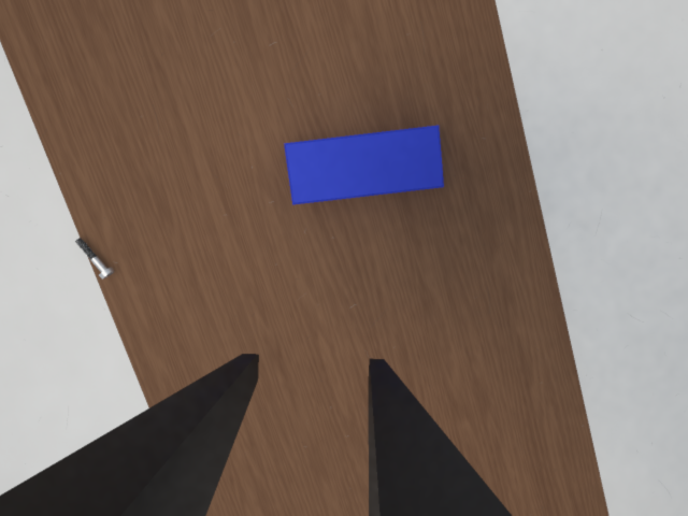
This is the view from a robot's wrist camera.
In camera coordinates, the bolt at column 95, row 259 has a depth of 33.4 centimeters.
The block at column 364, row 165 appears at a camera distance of 29.6 centimeters.
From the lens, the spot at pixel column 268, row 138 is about 32.2 centimeters away.
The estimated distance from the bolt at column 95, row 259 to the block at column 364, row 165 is 19.6 centimeters.
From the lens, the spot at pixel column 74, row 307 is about 35.0 centimeters away.
